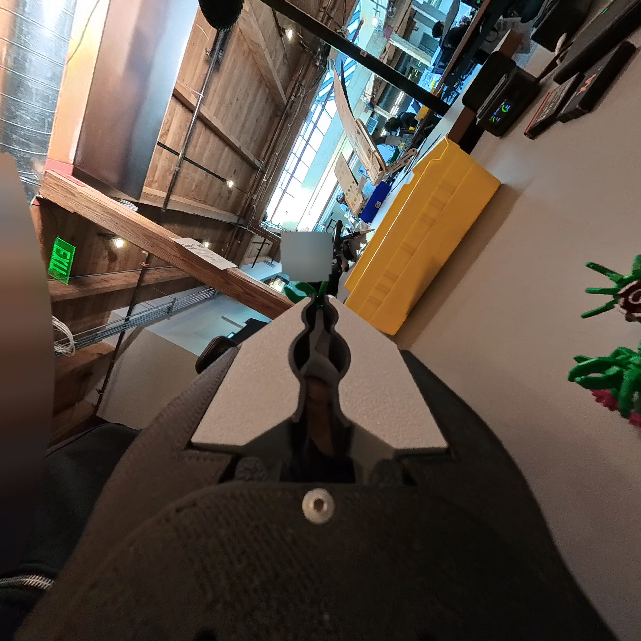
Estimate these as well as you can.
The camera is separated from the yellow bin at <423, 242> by 39.7 cm.
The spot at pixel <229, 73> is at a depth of 386.3 cm.
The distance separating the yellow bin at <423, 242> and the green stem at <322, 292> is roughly 31.6 cm.
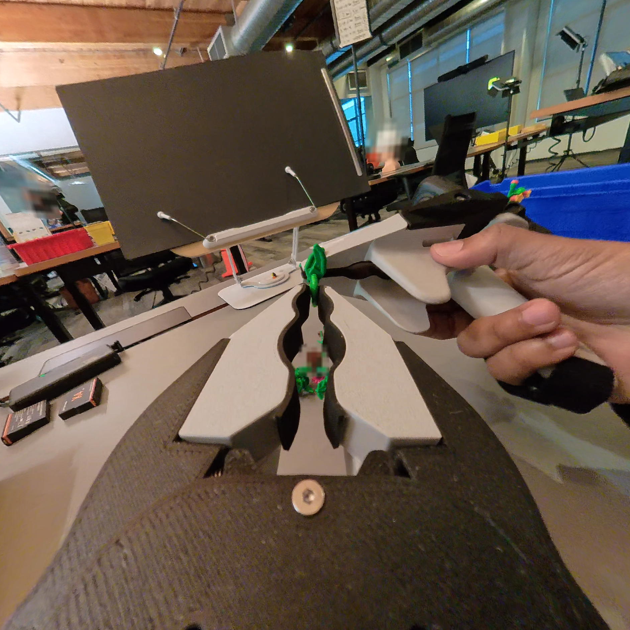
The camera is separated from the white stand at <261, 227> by 46.8 cm.
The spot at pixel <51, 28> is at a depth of 343.1 cm.
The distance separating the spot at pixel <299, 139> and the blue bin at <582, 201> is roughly 44.8 cm.
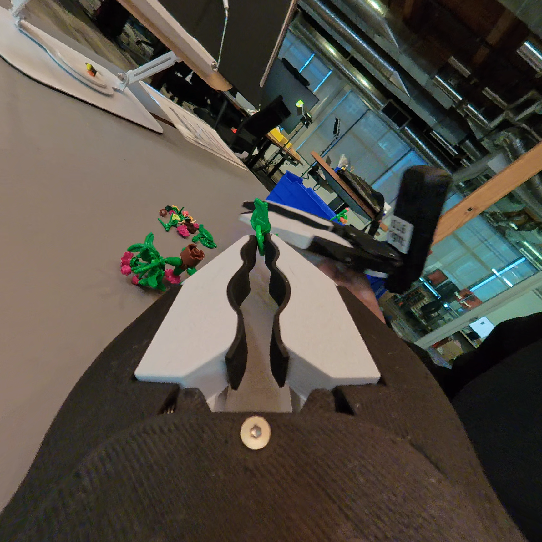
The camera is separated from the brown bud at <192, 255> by 19.3 cm.
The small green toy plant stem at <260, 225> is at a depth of 14.3 cm.
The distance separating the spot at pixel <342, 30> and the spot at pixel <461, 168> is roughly 343.4 cm.
